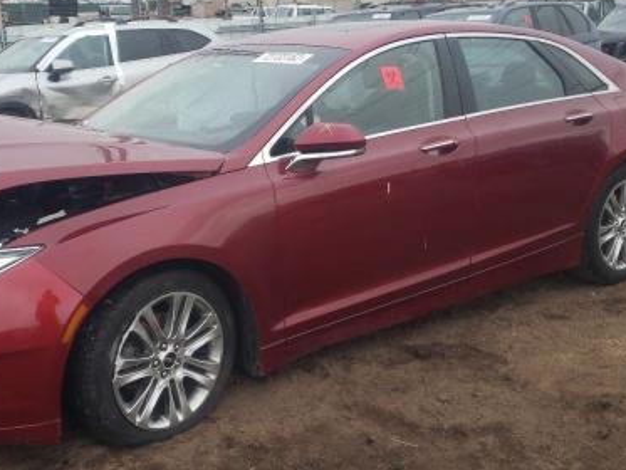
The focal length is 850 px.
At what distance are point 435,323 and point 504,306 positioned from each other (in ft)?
1.70

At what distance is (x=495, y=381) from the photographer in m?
3.97

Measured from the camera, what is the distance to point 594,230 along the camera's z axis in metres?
5.04

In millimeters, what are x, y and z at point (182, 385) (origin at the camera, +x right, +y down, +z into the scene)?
(-526, 603, 3398)

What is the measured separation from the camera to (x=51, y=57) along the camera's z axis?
10212 millimetres

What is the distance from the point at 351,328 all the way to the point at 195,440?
0.93 meters

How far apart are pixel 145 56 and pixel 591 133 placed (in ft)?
23.6

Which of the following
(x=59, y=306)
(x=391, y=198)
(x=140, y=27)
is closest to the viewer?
(x=59, y=306)

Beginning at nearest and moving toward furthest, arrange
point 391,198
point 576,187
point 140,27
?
point 391,198 < point 576,187 < point 140,27

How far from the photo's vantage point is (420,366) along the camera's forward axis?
13.5 ft

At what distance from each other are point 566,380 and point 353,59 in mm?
1762

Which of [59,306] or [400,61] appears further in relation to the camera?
[400,61]

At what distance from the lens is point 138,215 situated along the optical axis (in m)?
3.17

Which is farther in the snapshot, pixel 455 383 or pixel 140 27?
pixel 140 27

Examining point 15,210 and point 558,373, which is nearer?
point 15,210

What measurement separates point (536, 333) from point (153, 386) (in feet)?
7.14

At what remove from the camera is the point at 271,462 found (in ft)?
10.6

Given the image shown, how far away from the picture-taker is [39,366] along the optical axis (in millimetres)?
2919

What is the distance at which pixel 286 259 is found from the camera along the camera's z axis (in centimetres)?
358

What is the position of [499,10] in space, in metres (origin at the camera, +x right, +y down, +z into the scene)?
(2.68, -3.24, 12.57)

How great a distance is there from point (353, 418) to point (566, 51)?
269cm

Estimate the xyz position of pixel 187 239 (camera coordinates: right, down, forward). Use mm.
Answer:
(-482, 16, 3239)

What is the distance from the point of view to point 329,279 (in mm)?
3764
